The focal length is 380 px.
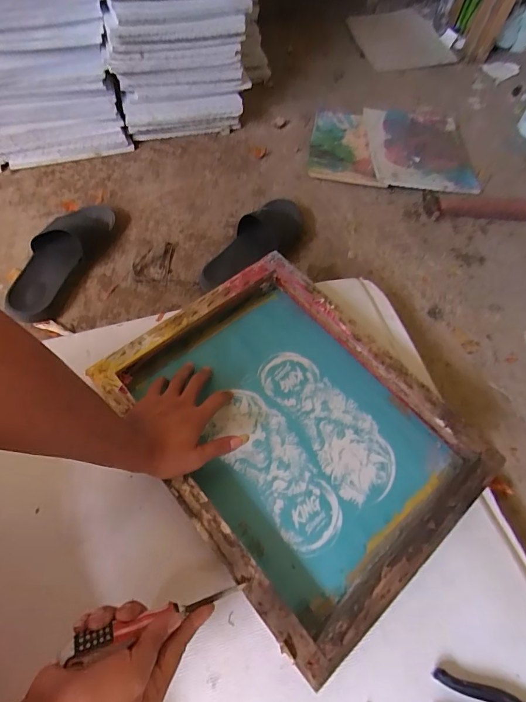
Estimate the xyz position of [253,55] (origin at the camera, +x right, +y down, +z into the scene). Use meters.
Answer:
(-0.024, -0.733, 0.953)

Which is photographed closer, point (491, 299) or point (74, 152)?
point (491, 299)

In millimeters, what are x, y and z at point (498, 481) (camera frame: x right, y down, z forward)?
(350, 194, 569)

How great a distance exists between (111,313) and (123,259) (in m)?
0.106

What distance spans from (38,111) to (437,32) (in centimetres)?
107.9

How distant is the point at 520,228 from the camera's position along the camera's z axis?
81.2 centimetres

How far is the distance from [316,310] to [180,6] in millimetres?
609

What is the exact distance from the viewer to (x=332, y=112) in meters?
0.947

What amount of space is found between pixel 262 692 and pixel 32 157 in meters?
1.010

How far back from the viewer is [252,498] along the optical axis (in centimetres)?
49.9

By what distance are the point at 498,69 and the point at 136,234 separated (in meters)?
1.099

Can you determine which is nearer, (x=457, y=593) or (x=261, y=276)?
(x=457, y=593)

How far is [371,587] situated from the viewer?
1.400ft

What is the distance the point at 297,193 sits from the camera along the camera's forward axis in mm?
872

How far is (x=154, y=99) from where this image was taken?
0.828 m

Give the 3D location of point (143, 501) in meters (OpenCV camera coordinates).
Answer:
(-0.152, 0.193, 0.490)

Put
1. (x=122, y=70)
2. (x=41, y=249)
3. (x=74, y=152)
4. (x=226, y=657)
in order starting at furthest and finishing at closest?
(x=74, y=152), (x=122, y=70), (x=41, y=249), (x=226, y=657)

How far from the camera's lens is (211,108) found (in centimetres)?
88.2

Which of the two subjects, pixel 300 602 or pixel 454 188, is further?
pixel 454 188

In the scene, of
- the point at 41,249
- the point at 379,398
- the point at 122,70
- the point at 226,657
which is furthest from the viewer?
the point at 122,70

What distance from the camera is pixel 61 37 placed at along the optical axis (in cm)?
69.9

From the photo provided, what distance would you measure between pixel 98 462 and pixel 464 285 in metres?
0.708

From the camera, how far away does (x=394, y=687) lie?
1.349 feet
